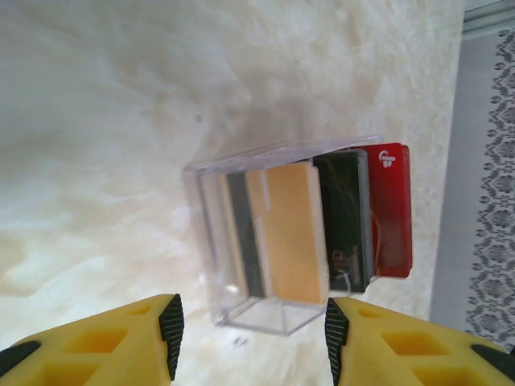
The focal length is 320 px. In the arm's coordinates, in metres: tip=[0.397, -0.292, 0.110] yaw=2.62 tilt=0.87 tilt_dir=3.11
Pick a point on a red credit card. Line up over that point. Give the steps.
Red credit card: pixel (389, 158)
Going straight down, the gripper lands at: (119, 252)
Error right in the picture ~ 0.135 m
Error up in the picture ~ 0.049 m
Picture right, in the arm's axes = (cos(yaw), sin(yaw)) = (cos(2.62), sin(2.62)) = (-0.867, 0.498)
Picture up, in the arm's axes = (-sin(yaw), cos(yaw)) = (-0.498, -0.867)
Move = error right * picture right + error up * picture up = 0.135 * (-0.867, 0.498) + 0.049 * (-0.498, -0.867) = (-0.141, 0.025) m
Target = tip + move = (0.397, -0.292) + (-0.141, 0.025) = (0.256, -0.267) m
Length of the move = sqrt((-0.141)**2 + 0.025**2) = 0.143 m
Lined up to begin with (within 0.02 m)? 0.143 >= 0.02, so no
